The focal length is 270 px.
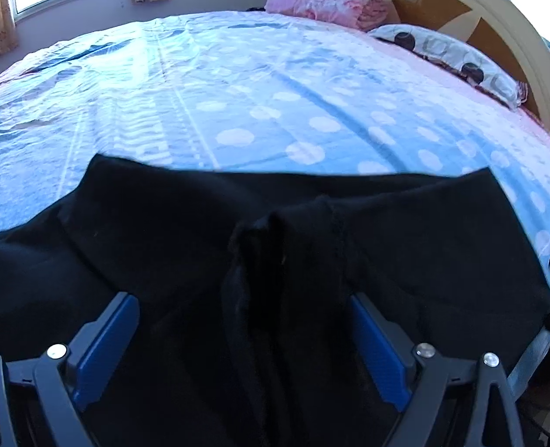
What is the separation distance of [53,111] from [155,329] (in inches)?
13.41

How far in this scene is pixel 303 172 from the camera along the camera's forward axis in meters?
0.19

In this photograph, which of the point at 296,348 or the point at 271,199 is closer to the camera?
the point at 296,348

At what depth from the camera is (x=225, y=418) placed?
3.35 inches

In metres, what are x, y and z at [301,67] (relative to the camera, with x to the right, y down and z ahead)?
(0.048, -0.240, 0.363)

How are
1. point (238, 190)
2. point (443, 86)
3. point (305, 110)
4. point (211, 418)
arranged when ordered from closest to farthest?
point (211, 418), point (238, 190), point (305, 110), point (443, 86)

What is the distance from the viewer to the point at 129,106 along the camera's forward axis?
24.7cm

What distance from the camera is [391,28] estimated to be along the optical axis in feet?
2.34

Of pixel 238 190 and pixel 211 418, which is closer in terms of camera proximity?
pixel 211 418

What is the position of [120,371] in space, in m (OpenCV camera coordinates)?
(-0.063, 0.064, 0.086)

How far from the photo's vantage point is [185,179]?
13.4 centimetres

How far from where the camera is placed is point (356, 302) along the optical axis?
0.10 m

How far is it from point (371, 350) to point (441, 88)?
0.60 meters

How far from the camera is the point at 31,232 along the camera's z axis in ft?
0.37

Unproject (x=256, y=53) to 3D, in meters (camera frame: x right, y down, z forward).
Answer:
(-0.023, -0.295, 0.397)

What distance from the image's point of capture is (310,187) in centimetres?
17.0

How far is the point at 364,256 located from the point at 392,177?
0.285 feet

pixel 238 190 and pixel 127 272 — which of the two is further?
pixel 238 190

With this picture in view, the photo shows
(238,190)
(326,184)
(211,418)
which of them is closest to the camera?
(211,418)

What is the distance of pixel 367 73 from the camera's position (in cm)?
40.5

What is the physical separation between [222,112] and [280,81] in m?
0.12

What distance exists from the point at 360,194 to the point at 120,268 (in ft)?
0.50

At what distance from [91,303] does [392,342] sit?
12.6 centimetres
